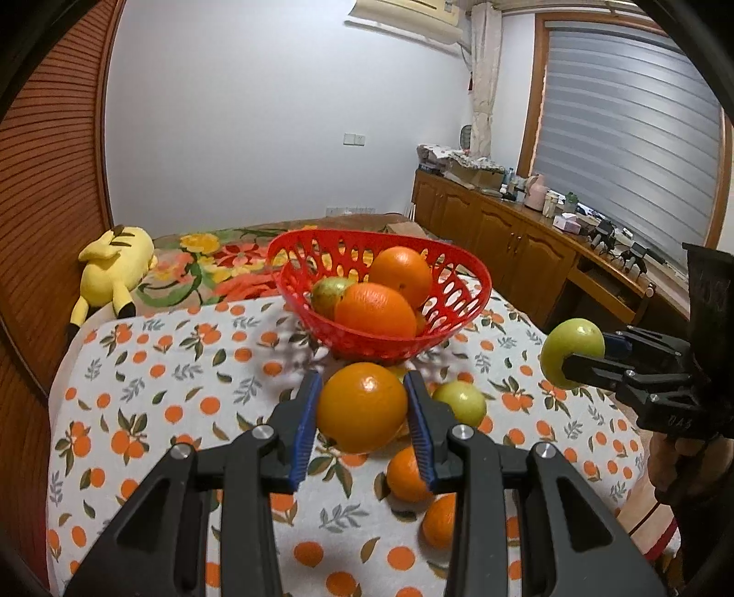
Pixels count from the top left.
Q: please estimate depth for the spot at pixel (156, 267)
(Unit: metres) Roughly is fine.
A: 0.86 metres.
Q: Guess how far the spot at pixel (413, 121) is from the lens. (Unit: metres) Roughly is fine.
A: 1.94 metres.
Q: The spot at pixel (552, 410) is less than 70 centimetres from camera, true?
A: Yes.
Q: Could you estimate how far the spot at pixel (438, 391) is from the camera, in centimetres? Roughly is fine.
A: 24 centimetres.
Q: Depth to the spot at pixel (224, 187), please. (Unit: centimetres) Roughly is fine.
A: 174 centimetres.
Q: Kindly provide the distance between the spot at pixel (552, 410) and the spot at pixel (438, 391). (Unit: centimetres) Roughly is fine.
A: 17 centimetres.
